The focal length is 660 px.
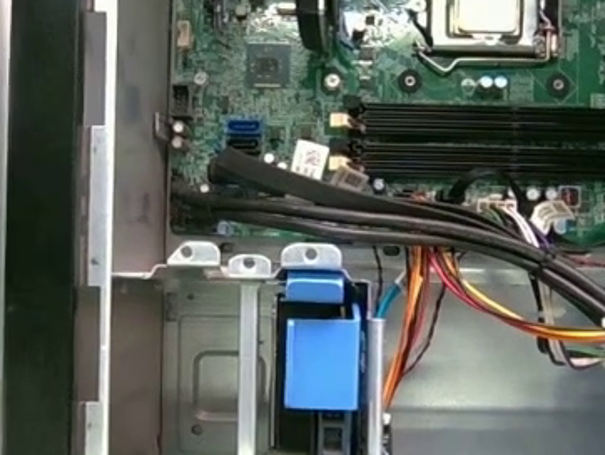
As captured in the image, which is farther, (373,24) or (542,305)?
(373,24)

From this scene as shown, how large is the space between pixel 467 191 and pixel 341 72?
87mm

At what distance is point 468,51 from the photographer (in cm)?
33.5

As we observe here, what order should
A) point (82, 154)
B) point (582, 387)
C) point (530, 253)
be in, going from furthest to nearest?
1. point (582, 387)
2. point (530, 253)
3. point (82, 154)

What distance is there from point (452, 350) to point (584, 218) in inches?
3.74

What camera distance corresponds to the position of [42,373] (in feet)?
0.58

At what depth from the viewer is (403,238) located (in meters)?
0.26

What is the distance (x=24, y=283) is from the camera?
0.582 ft

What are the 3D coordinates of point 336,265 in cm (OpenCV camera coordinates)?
(1.0, 1.1, 19.1)

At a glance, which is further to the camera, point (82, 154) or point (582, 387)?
point (582, 387)

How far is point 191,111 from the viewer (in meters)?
0.33

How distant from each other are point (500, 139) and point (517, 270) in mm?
68

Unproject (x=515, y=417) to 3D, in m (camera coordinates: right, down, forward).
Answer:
(0.113, 0.100, 0.337)

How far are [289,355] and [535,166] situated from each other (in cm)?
19.3

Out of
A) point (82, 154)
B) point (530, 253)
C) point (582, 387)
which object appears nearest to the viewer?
point (82, 154)

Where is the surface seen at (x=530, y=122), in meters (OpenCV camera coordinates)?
(0.114, -0.052, 0.329)

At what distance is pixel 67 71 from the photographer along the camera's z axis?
0.597 feet

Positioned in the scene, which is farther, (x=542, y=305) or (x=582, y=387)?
(x=582, y=387)

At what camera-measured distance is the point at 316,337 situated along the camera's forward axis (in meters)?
0.19

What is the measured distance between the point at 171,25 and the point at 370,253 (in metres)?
0.16

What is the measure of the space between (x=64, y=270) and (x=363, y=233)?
0.397 feet

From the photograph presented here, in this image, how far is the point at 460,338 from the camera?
1.125ft

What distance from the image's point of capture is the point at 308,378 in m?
0.19
